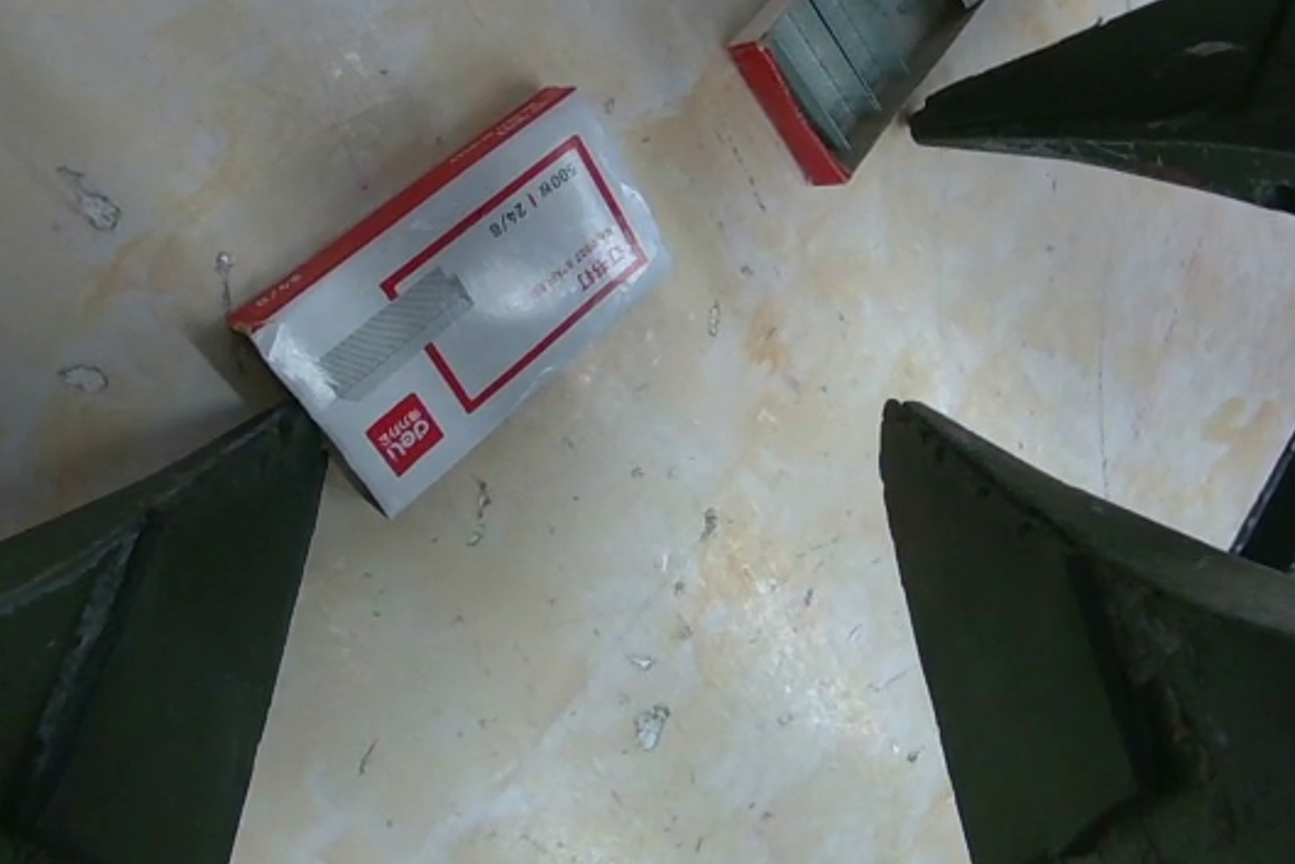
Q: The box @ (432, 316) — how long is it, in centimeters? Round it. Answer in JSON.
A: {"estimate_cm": 7}
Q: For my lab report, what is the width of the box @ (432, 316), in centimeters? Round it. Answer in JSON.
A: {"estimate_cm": 4}
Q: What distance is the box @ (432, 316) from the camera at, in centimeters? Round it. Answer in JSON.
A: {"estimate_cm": 15}
